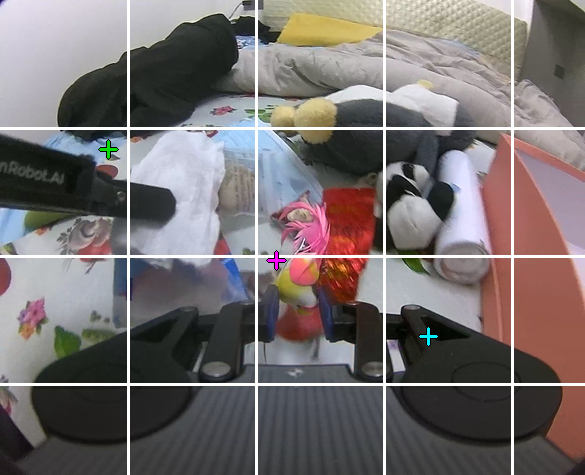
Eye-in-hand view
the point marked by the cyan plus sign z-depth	2.7 inches.
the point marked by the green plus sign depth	16.9 inches.
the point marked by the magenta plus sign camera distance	10.3 inches.
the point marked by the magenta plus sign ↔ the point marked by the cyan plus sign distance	7.9 inches.
